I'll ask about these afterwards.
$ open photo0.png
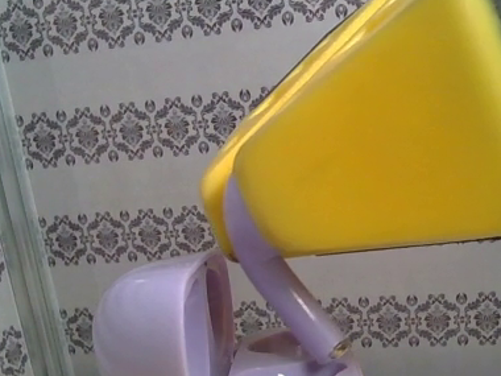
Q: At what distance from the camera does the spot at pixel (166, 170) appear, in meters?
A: around 0.66m
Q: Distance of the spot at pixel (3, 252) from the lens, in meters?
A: around 0.70m
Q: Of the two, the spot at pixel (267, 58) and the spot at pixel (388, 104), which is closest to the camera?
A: the spot at pixel (388, 104)
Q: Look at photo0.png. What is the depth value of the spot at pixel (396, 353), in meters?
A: around 0.64m
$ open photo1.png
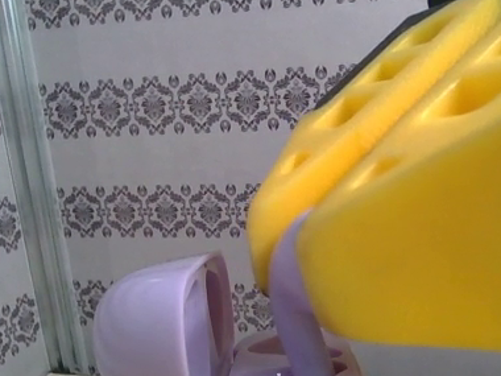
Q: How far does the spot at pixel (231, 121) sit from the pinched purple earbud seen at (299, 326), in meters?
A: around 0.57m
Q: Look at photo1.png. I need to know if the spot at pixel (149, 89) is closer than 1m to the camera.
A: yes
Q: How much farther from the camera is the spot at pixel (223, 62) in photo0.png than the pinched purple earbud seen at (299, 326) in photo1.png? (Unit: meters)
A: 0.55m
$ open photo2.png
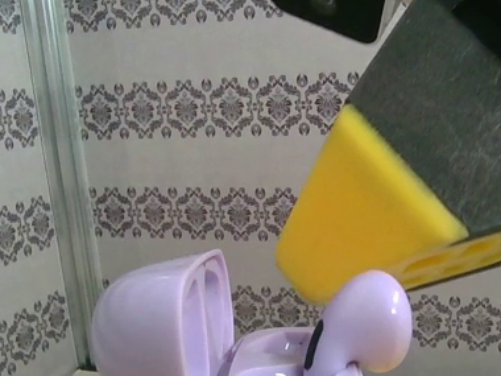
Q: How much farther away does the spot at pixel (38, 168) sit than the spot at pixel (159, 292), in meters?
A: around 0.62m
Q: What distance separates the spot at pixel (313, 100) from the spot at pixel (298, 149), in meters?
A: around 0.06m
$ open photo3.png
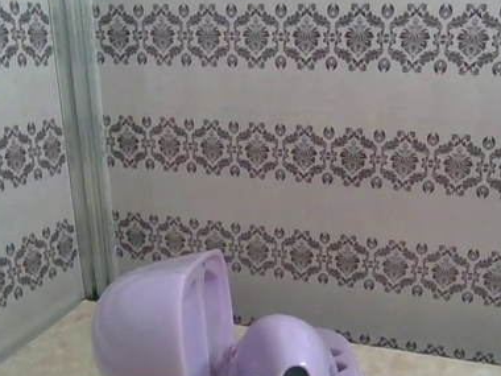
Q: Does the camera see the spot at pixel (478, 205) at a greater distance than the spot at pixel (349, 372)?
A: yes
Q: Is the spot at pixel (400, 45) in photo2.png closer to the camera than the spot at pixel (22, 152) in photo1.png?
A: yes
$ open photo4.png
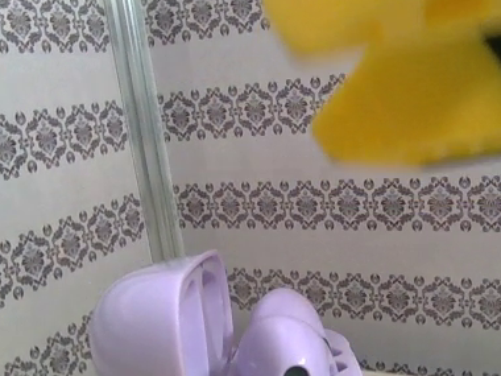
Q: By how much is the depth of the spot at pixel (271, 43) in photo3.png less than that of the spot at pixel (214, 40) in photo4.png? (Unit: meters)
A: 0.11m
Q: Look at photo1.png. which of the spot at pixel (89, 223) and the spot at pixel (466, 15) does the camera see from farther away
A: the spot at pixel (89, 223)
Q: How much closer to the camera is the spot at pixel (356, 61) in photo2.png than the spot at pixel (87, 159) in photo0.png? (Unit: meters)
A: 0.10m
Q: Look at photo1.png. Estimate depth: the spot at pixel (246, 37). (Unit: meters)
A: around 0.61m
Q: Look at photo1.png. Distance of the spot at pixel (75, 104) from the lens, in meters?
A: around 0.68m
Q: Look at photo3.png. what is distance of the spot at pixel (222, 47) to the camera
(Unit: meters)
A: around 0.63m
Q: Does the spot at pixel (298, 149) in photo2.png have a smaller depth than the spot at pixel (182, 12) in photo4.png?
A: yes
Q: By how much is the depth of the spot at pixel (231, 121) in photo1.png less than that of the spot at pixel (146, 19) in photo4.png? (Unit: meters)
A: 0.12m
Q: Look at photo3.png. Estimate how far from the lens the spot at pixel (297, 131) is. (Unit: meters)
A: around 0.62m
